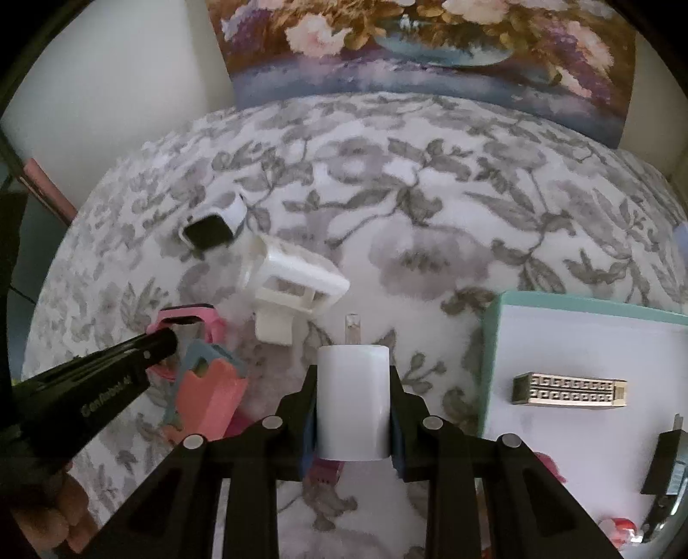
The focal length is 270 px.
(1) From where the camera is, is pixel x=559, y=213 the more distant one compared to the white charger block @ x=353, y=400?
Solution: yes
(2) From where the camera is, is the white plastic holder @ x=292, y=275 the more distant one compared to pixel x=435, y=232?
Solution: no
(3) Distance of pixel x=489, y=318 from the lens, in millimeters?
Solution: 119 millimeters
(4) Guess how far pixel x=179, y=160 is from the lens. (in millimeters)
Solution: 283 millimeters
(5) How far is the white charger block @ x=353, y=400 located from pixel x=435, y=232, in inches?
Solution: 4.9 inches
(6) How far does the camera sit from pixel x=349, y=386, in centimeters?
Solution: 8.6 centimeters
